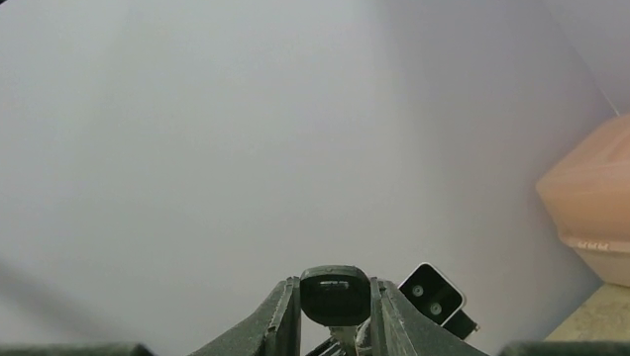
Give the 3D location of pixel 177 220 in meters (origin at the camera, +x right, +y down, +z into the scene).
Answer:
(-0.205, 0.064, 0.658)

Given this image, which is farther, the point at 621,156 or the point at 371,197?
the point at 371,197

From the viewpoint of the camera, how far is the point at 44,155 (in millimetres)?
642

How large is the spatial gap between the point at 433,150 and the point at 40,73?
59.5 cm

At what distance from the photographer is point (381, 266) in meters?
0.682

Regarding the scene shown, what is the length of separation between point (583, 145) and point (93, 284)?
780 millimetres

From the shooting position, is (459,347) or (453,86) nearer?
(459,347)

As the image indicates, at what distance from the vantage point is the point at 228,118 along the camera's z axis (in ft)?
2.197

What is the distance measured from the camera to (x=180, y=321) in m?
0.653

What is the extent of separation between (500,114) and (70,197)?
0.682 m

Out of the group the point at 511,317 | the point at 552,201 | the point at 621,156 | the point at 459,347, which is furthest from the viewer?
the point at 511,317

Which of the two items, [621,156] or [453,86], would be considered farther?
[453,86]

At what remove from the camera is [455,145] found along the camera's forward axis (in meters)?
0.699

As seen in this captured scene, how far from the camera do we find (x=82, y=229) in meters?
0.647

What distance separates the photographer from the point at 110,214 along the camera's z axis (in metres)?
0.650

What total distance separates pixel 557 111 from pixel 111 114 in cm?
71.4

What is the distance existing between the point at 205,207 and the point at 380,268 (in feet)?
0.951

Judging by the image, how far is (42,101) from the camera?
641 mm

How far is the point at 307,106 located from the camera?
683 millimetres

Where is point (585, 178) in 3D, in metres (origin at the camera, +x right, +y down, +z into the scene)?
(0.368, 0.000, 0.558)

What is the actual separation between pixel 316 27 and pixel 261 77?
118 millimetres

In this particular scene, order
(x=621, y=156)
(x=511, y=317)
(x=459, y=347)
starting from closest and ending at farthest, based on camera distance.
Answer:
1. (x=459, y=347)
2. (x=621, y=156)
3. (x=511, y=317)

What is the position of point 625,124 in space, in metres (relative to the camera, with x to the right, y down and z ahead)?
(0.461, -0.081, 0.609)
